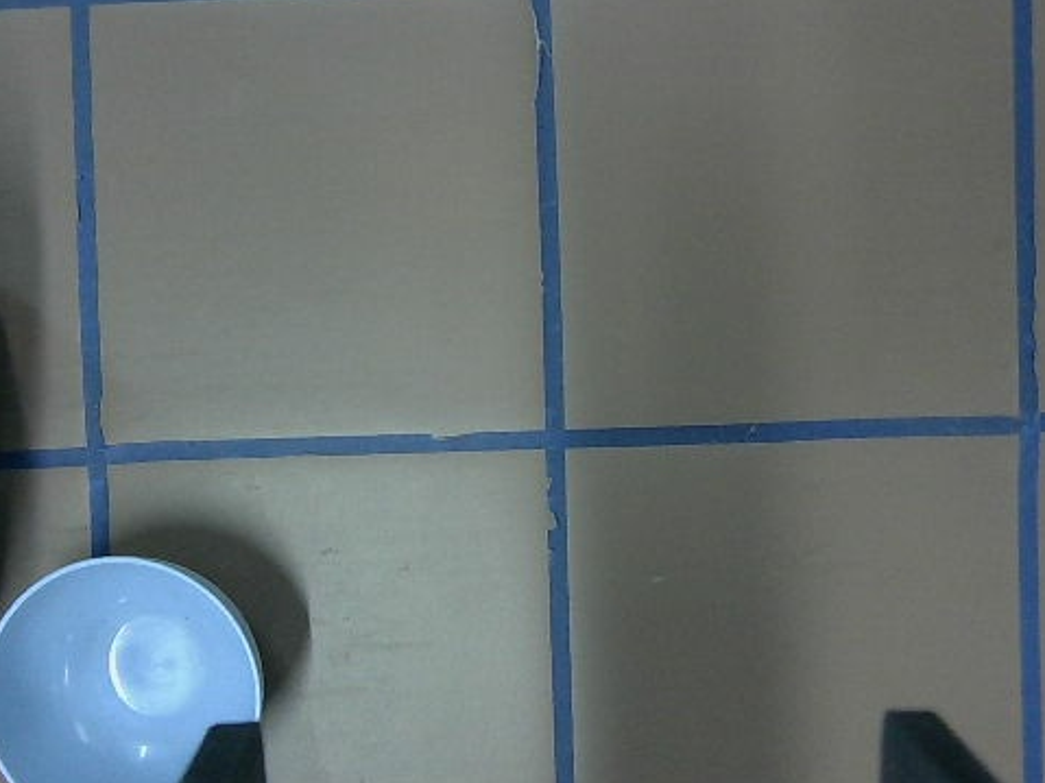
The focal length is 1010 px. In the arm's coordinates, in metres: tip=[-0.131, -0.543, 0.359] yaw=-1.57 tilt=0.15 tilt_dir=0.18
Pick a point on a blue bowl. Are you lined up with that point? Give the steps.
Blue bowl: at (121, 657)
Where the gripper would land: (538, 508)
Error right in the image ≈ -0.223 m
Error up in the image ≈ -0.076 m
Image right, in the arm's axes = (cos(yaw), sin(yaw)) = (cos(-1.57), sin(-1.57)) = (0.001, -1.000)
Image up, in the arm's axes = (-sin(yaw), cos(yaw)) = (1.000, 0.001)
Move = error right · image right + error up · image up = -0.223 · (0.001, -1.000) + (-0.076) · (1.000, 0.001) = (-0.076, 0.223) m
New position = tip + move = (-0.131, -0.543) + (-0.076, 0.223) = (-0.207, -0.320) m
Distance to move = √((-0.076)² + 0.223²) = 0.236 m
Lined up (within 0.02 m)? 0.236 ≥ 0.02, so no
